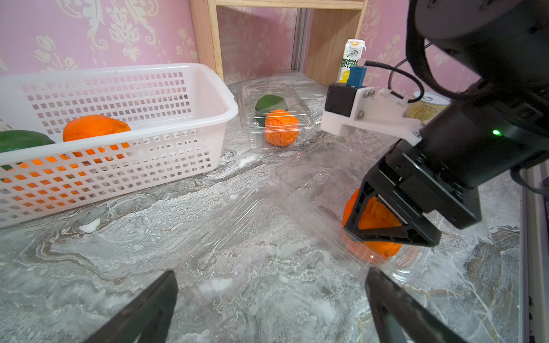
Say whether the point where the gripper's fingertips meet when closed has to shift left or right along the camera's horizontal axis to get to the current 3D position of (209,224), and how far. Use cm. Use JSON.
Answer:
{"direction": "left", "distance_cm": 8.2}

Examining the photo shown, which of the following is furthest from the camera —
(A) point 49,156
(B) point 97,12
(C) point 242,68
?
(C) point 242,68

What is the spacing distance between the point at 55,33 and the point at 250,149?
420 millimetres

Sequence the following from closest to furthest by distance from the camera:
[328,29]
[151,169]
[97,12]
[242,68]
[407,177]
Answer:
[407,177] → [151,169] → [97,12] → [328,29] → [242,68]

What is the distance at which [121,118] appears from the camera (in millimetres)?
389

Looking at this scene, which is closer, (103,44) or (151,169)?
(151,169)

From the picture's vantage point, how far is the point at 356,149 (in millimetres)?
392

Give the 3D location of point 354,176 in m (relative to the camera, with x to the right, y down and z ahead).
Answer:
(0.140, 0.013, 0.330)

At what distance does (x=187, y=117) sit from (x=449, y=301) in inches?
19.78

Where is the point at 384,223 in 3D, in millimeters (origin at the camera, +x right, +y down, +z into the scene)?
(103, 48, 178)

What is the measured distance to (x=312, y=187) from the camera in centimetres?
30.7

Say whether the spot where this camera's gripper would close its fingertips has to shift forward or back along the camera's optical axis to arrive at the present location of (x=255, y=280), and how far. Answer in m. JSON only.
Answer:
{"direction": "forward", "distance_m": 0.108}

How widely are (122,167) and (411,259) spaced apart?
360 millimetres

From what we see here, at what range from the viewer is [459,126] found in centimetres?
13.2

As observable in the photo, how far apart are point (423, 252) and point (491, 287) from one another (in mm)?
65

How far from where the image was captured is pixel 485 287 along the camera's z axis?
0.677ft

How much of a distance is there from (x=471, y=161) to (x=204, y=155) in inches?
10.81

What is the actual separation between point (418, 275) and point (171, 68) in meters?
0.510

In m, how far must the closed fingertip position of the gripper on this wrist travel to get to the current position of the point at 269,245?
0.142

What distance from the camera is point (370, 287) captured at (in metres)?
0.091

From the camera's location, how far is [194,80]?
0.415m

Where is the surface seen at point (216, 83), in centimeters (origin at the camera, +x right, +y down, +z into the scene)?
(-9.6, -13.6, 33.0)

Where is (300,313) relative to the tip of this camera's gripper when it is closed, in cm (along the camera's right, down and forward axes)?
(2.7, 7.9, 8.8)

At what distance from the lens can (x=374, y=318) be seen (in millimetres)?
89

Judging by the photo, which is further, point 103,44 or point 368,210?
point 103,44

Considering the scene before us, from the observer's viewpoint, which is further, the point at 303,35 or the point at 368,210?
the point at 303,35

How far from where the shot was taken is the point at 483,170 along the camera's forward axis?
12.8 centimetres
